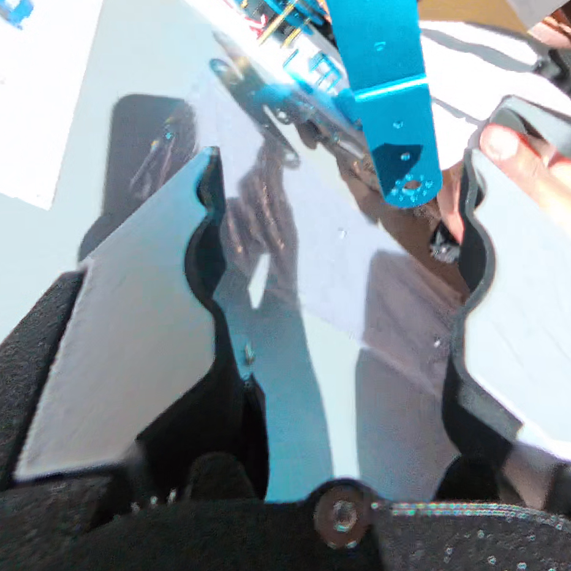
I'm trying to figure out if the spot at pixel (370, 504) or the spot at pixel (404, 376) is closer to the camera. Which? When the spot at pixel (370, 504) and the spot at pixel (404, 376) are compared by distance to the camera, the closer is the spot at pixel (370, 504).
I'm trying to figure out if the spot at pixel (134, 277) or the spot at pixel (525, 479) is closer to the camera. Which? When the spot at pixel (134, 277) and the spot at pixel (525, 479) are compared by distance to the camera, the closer is the spot at pixel (525, 479).
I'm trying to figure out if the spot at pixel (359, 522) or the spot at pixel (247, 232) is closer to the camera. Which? When the spot at pixel (359, 522) and the spot at pixel (247, 232) are compared by distance to the camera, the closer is the spot at pixel (359, 522).
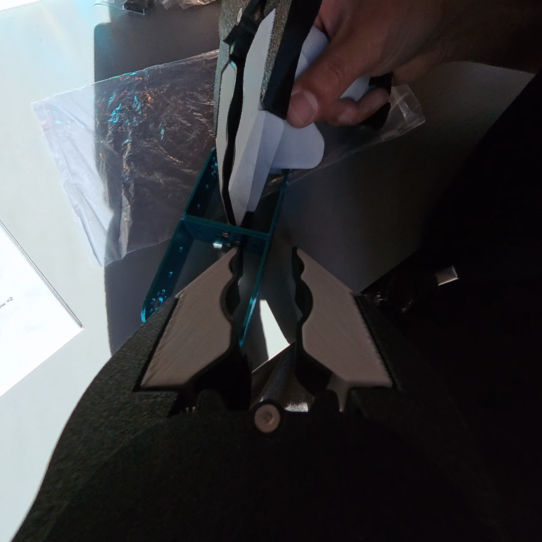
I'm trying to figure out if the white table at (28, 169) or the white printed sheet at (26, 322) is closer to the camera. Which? When the white table at (28, 169) and the white printed sheet at (26, 322) are compared by distance to the camera, the closer is the white printed sheet.
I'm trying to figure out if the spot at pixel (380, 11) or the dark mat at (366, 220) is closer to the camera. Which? When the spot at pixel (380, 11) and the dark mat at (366, 220) are compared by distance to the camera, the closer is the spot at pixel (380, 11).
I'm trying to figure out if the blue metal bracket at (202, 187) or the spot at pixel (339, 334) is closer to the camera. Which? When the blue metal bracket at (202, 187) and the spot at pixel (339, 334) are compared by distance to the camera, the closer is the spot at pixel (339, 334).
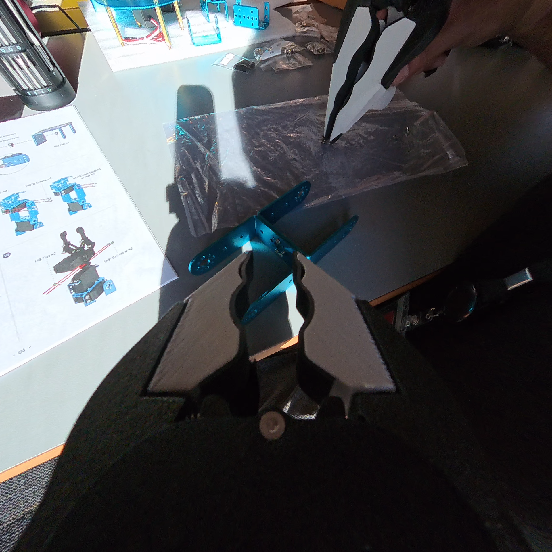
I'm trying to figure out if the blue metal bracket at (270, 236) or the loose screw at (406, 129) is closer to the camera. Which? When the blue metal bracket at (270, 236) and the loose screw at (406, 129) are compared by distance to the camera, the closer is the blue metal bracket.
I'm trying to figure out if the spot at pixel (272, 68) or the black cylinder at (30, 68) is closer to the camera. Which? When the spot at pixel (272, 68) and the black cylinder at (30, 68) are compared by distance to the camera, the closer is the black cylinder at (30, 68).
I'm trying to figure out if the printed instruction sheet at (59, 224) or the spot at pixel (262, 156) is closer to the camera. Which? When the printed instruction sheet at (59, 224) and the spot at pixel (262, 156) are compared by distance to the camera, the closer is the printed instruction sheet at (59, 224).
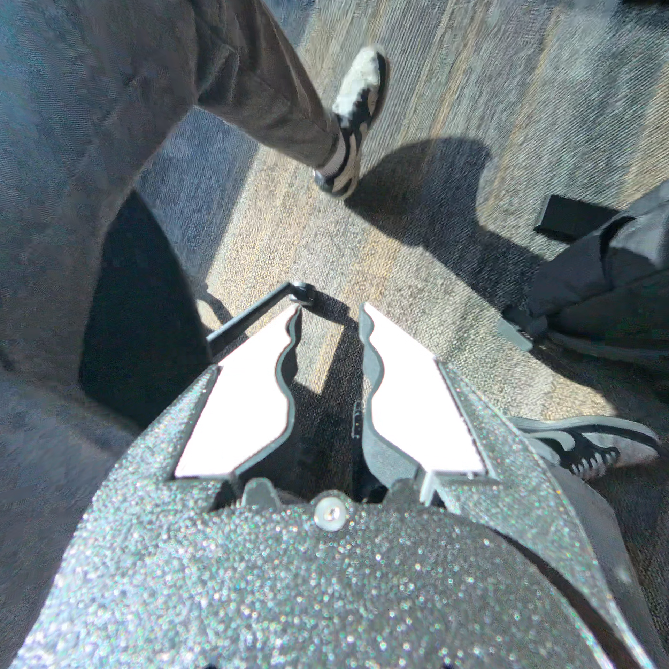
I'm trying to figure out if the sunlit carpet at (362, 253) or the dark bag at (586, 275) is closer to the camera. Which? When the sunlit carpet at (362, 253) and the dark bag at (586, 275) are compared by distance to the camera, the closer is the dark bag.
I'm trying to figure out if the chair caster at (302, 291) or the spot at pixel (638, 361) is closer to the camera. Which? When the chair caster at (302, 291) and the spot at pixel (638, 361) are compared by distance to the camera, the closer is the spot at pixel (638, 361).
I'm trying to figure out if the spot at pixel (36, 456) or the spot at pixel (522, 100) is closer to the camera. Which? When the spot at pixel (36, 456) and the spot at pixel (522, 100) are compared by distance to the camera, the closer is the spot at pixel (36, 456).
